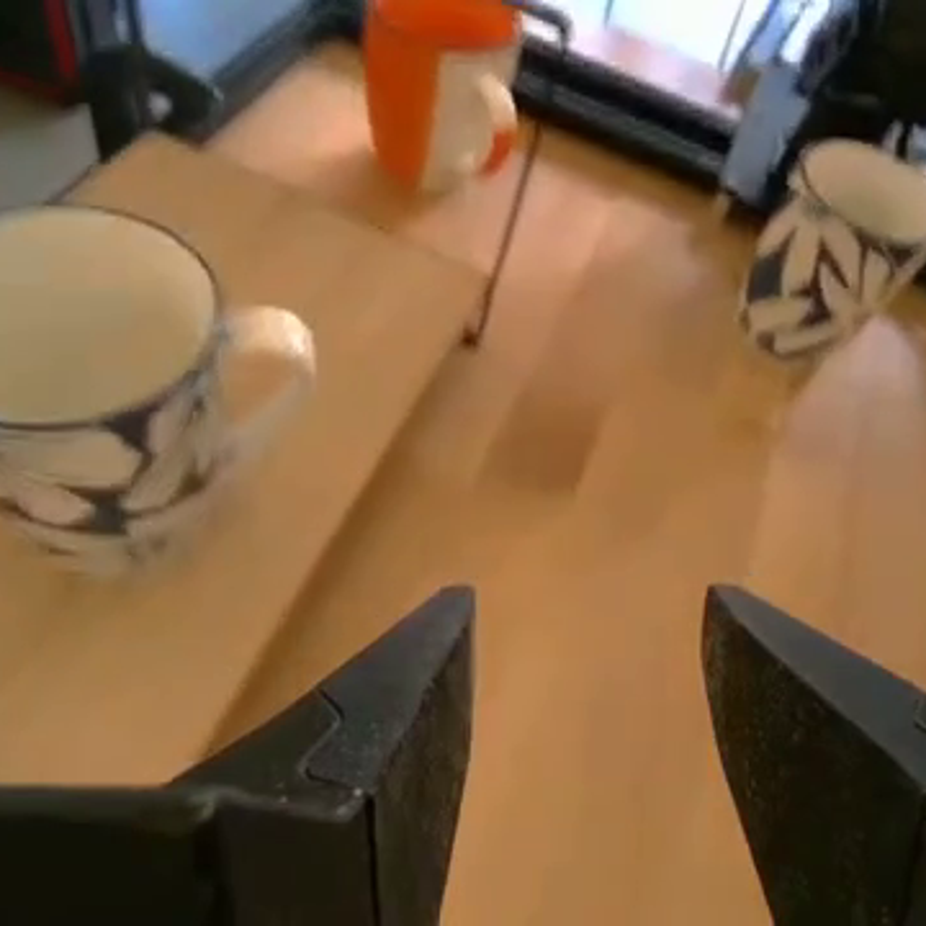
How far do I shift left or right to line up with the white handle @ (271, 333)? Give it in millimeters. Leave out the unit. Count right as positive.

-84

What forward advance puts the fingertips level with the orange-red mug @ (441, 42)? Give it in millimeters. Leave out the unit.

386

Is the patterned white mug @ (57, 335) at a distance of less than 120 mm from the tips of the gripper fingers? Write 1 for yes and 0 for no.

0

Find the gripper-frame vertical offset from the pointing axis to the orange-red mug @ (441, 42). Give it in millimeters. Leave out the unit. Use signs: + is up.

118

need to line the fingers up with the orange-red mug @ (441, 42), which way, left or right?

left

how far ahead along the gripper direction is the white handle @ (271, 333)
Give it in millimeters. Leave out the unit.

157

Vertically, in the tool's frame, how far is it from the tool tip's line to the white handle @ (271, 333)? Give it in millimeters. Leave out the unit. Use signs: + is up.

8

